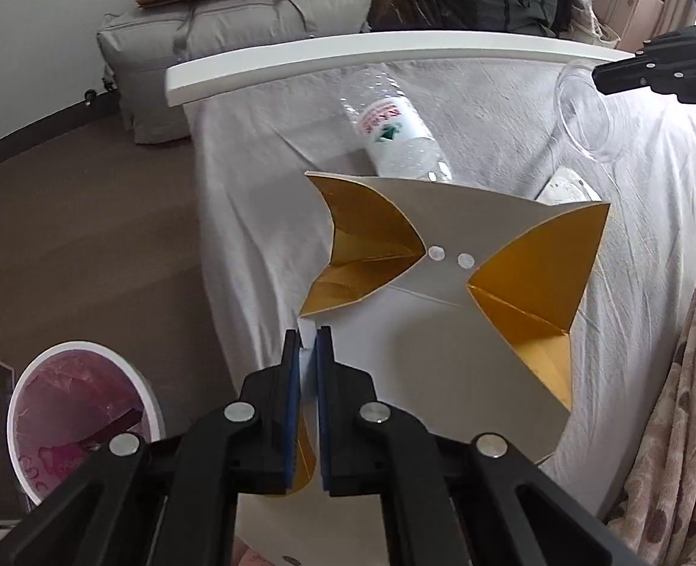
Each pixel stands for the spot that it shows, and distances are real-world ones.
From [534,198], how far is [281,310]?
290mm

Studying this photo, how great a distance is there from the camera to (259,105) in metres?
0.377

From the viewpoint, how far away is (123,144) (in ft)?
3.060

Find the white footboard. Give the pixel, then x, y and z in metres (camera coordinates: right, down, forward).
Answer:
(378, 53), at (0.048, -0.305, 0.424)

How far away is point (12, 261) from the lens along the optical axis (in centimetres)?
71.6

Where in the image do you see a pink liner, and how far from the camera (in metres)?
[79, 403], 0.453 metres

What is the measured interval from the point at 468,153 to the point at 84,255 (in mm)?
888

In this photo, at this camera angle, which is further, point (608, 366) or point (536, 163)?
point (536, 163)

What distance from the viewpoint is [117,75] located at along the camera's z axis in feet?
2.145

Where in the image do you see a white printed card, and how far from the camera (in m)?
(567,190), 0.366 m

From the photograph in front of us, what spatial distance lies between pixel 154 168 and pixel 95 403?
682mm

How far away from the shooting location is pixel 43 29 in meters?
0.604

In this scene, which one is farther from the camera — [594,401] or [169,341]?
[169,341]

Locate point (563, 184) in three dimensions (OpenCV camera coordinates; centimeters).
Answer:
(25.7, -10.9, 37.0)

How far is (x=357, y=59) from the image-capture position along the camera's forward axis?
419 millimetres

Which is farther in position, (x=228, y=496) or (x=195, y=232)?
(x=195, y=232)

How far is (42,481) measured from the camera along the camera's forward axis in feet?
1.054

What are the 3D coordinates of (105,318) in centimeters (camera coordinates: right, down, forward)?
(-54.0, 9.1, 69.7)

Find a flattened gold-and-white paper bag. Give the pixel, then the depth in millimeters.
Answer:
(450,295), 128 millimeters

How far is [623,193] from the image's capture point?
385 millimetres

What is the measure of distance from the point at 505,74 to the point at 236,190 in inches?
17.83
